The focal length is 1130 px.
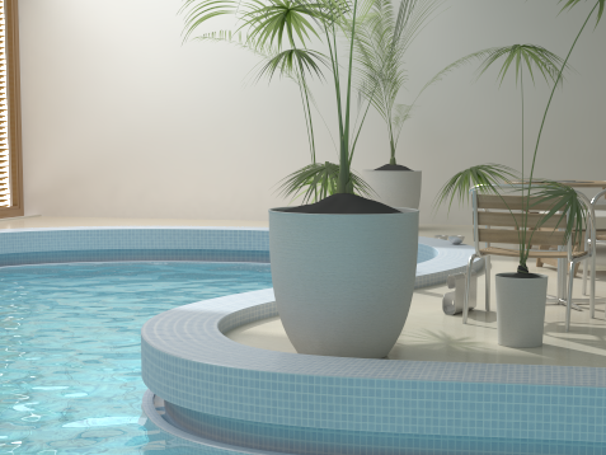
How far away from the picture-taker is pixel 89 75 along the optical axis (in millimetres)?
14079

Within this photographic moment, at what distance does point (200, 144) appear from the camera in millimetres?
13799

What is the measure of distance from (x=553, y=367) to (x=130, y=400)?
203 cm

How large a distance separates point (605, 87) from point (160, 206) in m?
5.49

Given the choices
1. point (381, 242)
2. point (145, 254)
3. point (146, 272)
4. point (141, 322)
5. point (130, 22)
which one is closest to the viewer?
point (381, 242)

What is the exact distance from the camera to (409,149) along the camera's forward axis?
13175 millimetres

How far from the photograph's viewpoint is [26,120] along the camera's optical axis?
14.3 m

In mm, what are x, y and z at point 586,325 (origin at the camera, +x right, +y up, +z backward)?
(1471, -511, -5762)

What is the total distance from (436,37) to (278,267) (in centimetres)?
869

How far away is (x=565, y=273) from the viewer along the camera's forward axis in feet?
21.4

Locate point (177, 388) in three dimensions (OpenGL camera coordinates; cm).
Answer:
(-51, -65, -457)

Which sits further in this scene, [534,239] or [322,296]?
[534,239]

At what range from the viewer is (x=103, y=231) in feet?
37.0

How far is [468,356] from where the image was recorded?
4.93m

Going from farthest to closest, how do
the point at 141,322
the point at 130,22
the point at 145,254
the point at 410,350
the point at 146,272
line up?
the point at 130,22, the point at 145,254, the point at 146,272, the point at 141,322, the point at 410,350

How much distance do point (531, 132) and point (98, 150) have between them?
530cm

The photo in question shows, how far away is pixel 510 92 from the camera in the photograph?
12.8 meters

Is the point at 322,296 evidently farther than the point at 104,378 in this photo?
No

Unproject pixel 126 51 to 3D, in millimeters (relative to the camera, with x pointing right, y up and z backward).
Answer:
(-2137, 2132, -13943)

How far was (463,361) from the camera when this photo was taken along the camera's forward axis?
15.8 feet

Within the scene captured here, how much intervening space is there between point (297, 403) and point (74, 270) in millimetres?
6780

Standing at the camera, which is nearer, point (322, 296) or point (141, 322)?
point (322, 296)

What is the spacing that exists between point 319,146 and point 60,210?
3424 millimetres
